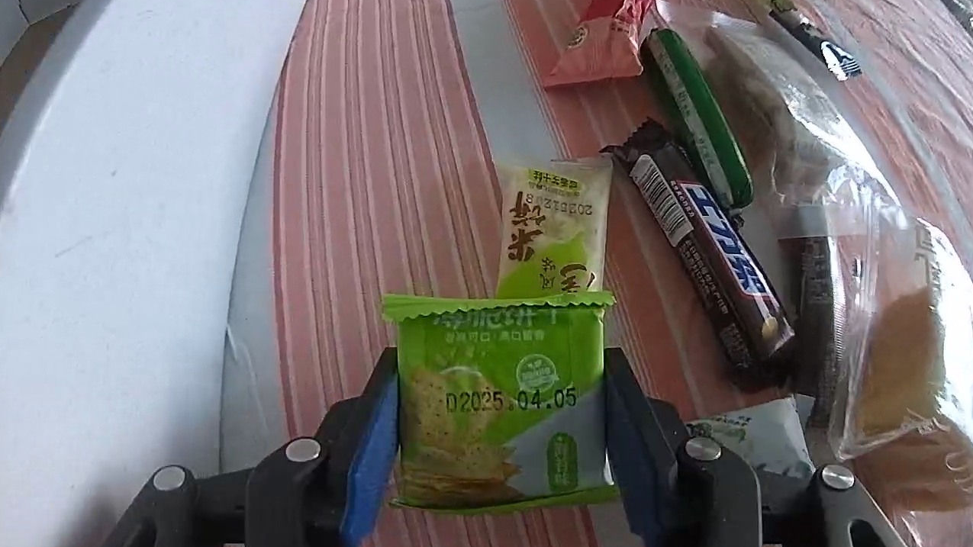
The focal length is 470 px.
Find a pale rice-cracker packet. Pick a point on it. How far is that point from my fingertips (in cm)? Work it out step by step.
Where the fingertips would meet: pixel (501, 361), depth ≈ 13.1 cm
Pale rice-cracker packet: pixel (556, 226), depth ≈ 14.6 cm
Ahead = object depth − fingertip depth = 14.6 − 13.1 = 1.5 cm
Right of the fingertips ≈ 1.7 cm
Down from the fingertips ≈ -3.9 cm
Straight-line distance = √(ahead² + right² + down²) = √(1.5² + 1.7² + (-3.9)²) = 4.5 cm
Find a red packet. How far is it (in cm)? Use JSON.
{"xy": [616, 20], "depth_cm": 17.7}
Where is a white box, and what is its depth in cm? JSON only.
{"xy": [136, 96], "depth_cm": 8.3}
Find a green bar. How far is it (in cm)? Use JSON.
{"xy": [697, 113], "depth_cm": 16.8}
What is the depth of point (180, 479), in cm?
6.2
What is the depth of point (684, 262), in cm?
15.4
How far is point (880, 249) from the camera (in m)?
0.17
